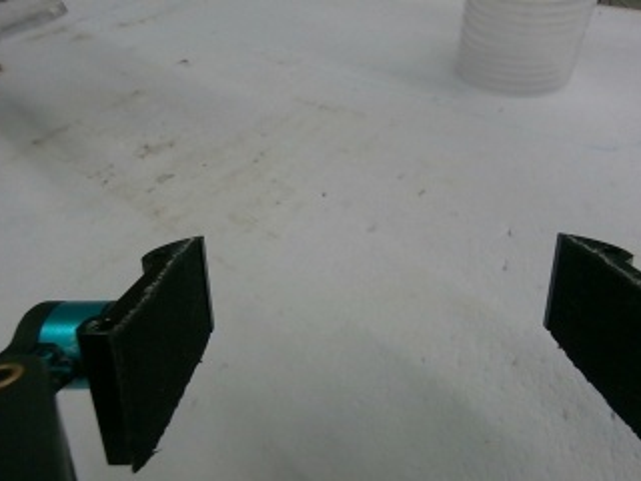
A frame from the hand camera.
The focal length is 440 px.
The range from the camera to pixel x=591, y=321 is 8 cm.
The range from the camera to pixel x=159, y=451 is 13 cm.
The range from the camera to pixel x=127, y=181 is 22 cm.
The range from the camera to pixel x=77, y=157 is 24 cm.
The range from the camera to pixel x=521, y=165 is 20 cm.
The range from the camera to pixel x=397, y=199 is 19 cm.
